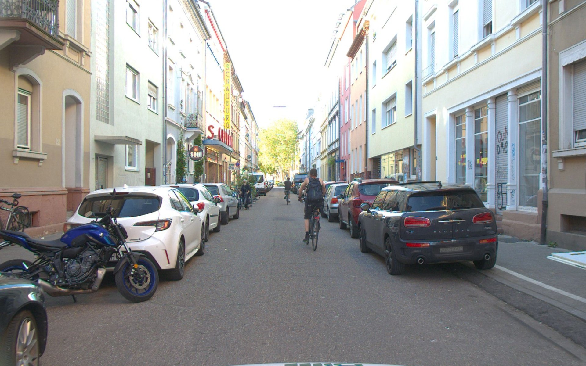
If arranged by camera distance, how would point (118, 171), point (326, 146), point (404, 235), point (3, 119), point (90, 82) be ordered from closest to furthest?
point (404, 235), point (3, 119), point (90, 82), point (118, 171), point (326, 146)

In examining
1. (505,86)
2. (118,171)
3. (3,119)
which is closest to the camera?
(3,119)

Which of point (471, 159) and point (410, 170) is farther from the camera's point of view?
point (410, 170)

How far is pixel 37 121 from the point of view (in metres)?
12.3

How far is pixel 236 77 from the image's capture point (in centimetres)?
6236

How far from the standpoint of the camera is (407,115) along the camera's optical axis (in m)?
22.3

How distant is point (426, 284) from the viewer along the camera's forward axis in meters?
7.55

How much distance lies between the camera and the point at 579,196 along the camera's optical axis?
9677 millimetres

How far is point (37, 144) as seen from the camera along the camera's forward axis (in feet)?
40.3

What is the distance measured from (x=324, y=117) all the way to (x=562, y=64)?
2182 inches

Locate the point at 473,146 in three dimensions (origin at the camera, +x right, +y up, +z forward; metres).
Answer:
(6.58, 1.19, 18.47)

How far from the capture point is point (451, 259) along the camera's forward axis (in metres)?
7.71

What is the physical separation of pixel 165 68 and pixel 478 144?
54.2ft

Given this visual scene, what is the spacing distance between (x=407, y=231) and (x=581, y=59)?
18.0ft

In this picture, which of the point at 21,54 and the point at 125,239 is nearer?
the point at 125,239

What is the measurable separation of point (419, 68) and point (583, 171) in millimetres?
11590

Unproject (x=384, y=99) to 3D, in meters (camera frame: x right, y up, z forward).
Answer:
(4.78, 4.20, 27.09)

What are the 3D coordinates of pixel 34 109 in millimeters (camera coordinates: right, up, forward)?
(-6548, 1673, 12228)

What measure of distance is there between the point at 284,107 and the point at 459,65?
111 ft

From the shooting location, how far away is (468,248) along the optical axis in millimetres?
7691

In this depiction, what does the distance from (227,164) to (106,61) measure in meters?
39.1

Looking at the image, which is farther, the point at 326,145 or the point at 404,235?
the point at 326,145

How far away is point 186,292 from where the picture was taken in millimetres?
6891
